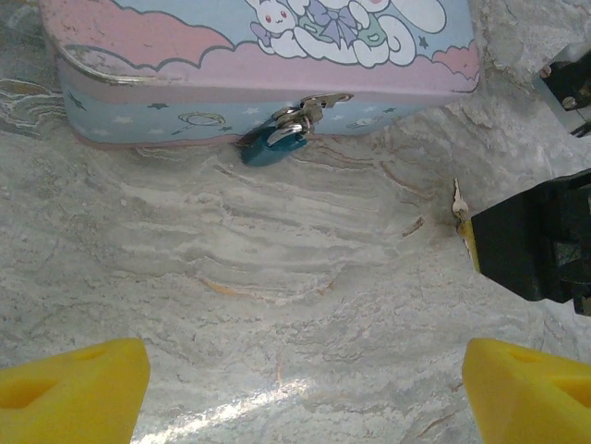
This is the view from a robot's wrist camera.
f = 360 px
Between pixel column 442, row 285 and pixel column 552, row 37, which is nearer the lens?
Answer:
pixel column 442, row 285
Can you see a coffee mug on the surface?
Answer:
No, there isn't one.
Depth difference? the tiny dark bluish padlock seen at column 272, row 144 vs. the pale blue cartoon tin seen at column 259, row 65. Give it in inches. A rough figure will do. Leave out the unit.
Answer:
2
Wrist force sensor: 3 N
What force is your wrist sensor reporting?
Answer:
3 N
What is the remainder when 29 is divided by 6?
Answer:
The remainder is 5, because 6 times 4 is 24 and 29 minus 24 is 5.
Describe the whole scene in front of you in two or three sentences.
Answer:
A pastel pink and blue box decorated with white cartoon characters sits on a grey, marble-patterned surface, with a dark teal padlock hanging at its metal latch. On the right, a black gripper with a yellow tip is next to a small key. Two yellow fingertips show at the bottom corners of the view.
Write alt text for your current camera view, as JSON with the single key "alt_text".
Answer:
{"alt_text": "A pastel cartoon-decorated box with a teal padlock on a grey marbled surface, with black and yellow gripper parts at the edges."}
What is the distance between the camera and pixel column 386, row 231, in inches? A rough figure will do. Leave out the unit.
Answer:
9
